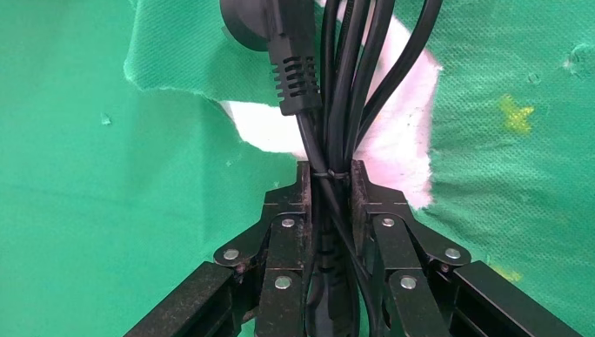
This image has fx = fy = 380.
The range from the camera to the spot at 560,252 is 14.6 cm.
Looking through the camera, the chunky plug at pixel 265,3 is about 13.6 cm away.
Relative to the camera, the spot at 512,13 sits at a depth of 14.1 cm.
The distance from the camera to the spot at 44,110 exceeds that to the spot at 214,124 by 4.3 cm.
The distance between the lens and the spot at 341,96 is 14.4 cm.
